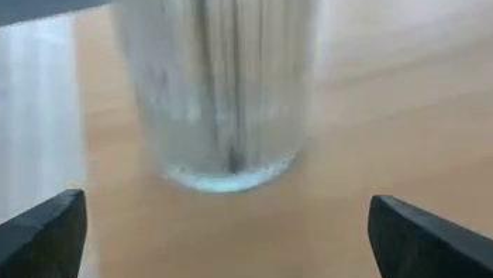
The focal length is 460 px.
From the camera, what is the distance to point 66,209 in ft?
0.292

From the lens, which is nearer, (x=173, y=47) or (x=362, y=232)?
(x=173, y=47)

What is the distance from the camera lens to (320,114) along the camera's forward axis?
193 mm

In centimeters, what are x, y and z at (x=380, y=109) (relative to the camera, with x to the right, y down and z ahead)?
(5.4, -1.2, 19.5)

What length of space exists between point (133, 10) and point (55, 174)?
8.0 cm

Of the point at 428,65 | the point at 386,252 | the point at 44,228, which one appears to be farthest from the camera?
the point at 428,65

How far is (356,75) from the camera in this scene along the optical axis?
8.29 inches

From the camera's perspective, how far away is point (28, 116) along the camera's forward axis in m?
0.191

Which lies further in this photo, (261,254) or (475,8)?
(475,8)

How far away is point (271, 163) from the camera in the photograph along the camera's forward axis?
16.2 cm

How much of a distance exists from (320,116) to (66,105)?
11.1cm

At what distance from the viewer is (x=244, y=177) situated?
0.524ft

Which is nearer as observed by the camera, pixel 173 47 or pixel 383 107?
pixel 173 47

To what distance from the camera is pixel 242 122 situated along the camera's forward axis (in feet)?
0.462

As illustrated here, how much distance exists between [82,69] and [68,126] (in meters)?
0.041

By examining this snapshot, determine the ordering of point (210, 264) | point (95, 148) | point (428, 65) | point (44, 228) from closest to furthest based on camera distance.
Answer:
point (44, 228) → point (210, 264) → point (95, 148) → point (428, 65)

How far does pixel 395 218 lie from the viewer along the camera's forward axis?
10.0 cm

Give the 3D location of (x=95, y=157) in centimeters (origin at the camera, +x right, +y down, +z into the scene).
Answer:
(-6.0, 0.7, 17.5)

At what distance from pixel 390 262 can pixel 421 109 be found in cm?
10.9

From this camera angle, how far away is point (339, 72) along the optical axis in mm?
213

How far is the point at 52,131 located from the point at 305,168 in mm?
105

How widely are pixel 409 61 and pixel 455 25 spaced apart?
0.130 ft

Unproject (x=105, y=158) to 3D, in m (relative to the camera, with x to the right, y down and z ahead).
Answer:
(-0.056, 0.008, 0.175)
